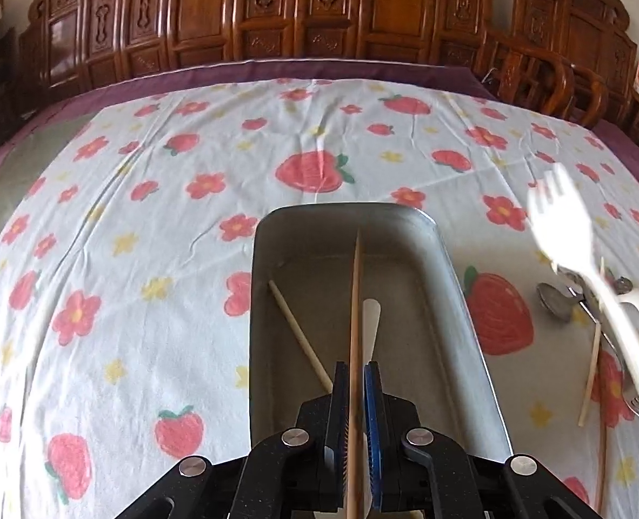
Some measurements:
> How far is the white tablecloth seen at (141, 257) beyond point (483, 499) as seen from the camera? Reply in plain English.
The range offset of the white tablecloth seen at (141, 257) beyond point (483, 499) is 216 millimetres.
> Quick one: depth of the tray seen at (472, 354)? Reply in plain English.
Along the camera's viewing axis, the tray seen at (472, 354) is 164 millimetres out.
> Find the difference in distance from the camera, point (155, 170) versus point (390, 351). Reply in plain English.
The front-to-back separation from point (390, 351) back to point (155, 170) is 149 millimetres.
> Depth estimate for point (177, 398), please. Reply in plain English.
Judging by eye, point (177, 398) is 192 millimetres from the camera.
